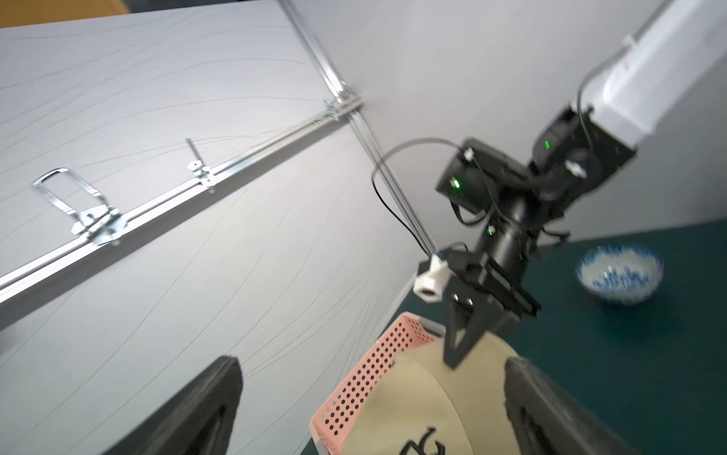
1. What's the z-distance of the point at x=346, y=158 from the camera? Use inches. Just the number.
34.2
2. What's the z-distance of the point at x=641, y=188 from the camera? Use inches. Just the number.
21.8
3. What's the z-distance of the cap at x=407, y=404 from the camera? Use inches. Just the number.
10.5
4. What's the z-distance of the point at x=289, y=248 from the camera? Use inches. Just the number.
27.8
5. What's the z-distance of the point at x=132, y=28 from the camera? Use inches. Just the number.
22.4
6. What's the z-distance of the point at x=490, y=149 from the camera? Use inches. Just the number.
11.3
